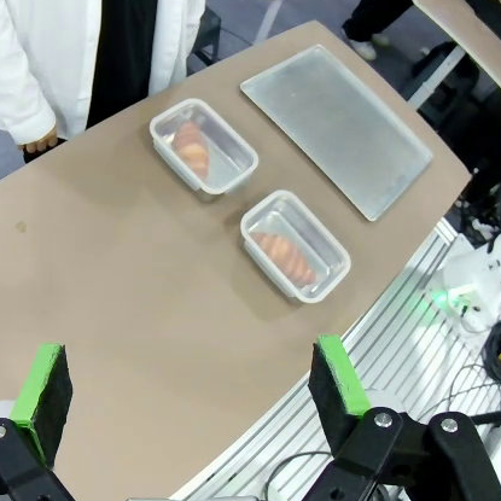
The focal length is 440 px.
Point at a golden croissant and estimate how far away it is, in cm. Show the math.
Pixel: (283, 252)
Opposite edges: (266, 233), (311, 283)
Size in the image = sqrt((311 - 266)^2 + (283 - 233)^2) = 67 px
True size ≈ 12.0 cm
Depth = focal length * true size / size in the image = 440 * 12.0 / 67 = 78.8 cm
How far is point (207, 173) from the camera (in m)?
0.81
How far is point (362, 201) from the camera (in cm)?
86.1
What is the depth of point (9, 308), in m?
0.65
